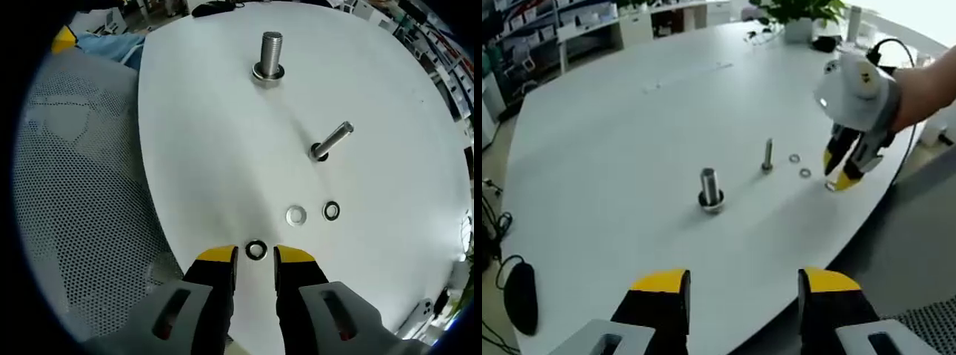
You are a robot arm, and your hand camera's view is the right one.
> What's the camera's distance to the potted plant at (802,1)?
around 72.6 cm
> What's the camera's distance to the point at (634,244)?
around 30.0 cm
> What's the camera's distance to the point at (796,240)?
around 28.9 cm
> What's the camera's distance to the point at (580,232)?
around 31.4 cm
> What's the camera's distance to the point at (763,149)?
around 41.1 cm
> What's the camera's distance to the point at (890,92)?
around 17.9 cm
